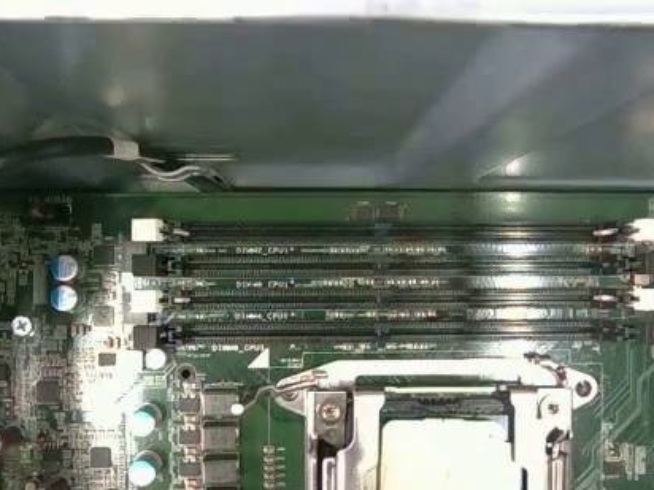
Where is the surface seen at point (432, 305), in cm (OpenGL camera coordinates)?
(3.3, -1.9, -20.1)

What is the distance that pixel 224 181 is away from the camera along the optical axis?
0.19 m

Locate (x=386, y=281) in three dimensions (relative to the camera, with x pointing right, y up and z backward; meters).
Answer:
(0.019, -0.012, -0.200)

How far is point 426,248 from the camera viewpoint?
0.20 metres

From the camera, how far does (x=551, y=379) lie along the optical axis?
20.2cm

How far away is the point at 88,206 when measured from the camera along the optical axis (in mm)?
195

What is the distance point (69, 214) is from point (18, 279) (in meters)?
0.03

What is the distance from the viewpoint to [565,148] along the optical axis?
0.15m

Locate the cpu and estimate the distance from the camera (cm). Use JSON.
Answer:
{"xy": [445, 489], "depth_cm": 19.1}

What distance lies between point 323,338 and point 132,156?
82 mm

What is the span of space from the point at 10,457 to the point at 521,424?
160 millimetres

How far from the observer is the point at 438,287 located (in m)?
0.20

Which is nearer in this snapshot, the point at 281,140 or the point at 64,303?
the point at 281,140

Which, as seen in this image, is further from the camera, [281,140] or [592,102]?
[281,140]

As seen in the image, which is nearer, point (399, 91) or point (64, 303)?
point (399, 91)

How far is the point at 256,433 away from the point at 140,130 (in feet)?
0.34

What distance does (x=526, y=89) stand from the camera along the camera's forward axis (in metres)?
0.11

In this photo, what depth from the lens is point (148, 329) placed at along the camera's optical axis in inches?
6.93
